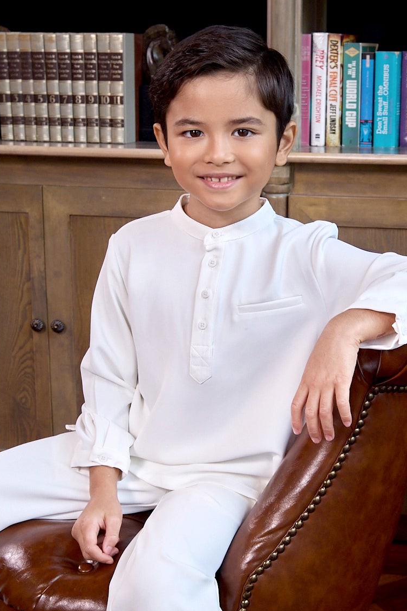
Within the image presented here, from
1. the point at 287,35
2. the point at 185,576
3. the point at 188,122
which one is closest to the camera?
the point at 185,576

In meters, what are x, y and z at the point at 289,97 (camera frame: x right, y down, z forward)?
(0.12, -0.29, 1.34)

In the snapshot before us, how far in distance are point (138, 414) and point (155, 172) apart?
85 centimetres

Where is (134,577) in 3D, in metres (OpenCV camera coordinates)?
(-0.08, 0.30, 1.05)

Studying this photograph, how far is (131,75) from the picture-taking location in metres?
2.26

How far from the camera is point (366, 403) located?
3.57 ft

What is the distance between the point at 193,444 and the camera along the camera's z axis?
131 centimetres

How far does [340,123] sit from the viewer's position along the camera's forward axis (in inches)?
82.7

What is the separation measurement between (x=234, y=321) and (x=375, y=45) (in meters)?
1.04

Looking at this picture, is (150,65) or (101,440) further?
(150,65)

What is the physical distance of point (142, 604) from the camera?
1024mm

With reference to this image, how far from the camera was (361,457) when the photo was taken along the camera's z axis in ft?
3.59

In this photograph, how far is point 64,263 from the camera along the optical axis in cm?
220

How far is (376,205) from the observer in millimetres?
1977

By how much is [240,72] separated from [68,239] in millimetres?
1002

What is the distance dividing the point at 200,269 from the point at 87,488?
34cm

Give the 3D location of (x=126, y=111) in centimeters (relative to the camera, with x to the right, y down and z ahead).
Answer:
(-18, -45, 222)

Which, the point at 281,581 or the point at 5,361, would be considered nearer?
the point at 281,581

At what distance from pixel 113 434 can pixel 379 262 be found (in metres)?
0.44

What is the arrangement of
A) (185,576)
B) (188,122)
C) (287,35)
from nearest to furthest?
(185,576) → (188,122) → (287,35)

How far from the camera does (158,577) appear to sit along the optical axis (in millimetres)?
1030

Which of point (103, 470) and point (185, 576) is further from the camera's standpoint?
point (103, 470)

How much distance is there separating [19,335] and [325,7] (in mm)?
1088
